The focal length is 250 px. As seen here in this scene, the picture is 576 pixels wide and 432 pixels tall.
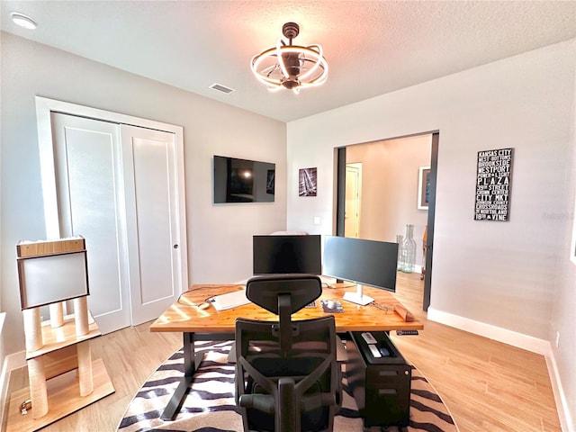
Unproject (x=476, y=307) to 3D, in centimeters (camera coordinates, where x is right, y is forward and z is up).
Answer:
(202, 265, -98)

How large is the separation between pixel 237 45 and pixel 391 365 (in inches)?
105

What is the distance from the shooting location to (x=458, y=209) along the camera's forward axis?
8.91ft

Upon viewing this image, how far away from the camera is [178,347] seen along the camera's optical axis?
2.43m

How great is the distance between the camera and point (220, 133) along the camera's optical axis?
11.6ft

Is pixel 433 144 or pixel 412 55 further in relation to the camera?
pixel 433 144

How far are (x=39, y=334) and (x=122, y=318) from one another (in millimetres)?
1184

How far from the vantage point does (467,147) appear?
2.63 metres

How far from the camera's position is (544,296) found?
2.28 meters

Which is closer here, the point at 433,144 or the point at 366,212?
the point at 433,144

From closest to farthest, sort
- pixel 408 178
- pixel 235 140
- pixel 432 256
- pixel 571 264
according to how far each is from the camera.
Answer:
pixel 571 264 < pixel 432 256 < pixel 235 140 < pixel 408 178

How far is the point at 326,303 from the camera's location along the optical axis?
5.71ft

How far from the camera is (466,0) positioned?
1631 mm

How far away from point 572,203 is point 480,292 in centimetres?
117

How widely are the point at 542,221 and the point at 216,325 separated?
2.91m

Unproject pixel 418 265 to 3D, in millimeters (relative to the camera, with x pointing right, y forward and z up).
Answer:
(2549, 4848, -961)

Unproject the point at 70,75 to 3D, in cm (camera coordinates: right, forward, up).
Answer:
(-202, 229, 131)

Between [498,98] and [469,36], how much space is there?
2.58 feet

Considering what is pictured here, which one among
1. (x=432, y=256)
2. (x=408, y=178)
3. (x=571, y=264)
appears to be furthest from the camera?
(x=408, y=178)

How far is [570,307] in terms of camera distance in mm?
1692

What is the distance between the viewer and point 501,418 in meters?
1.64

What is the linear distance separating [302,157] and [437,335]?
10.2 feet
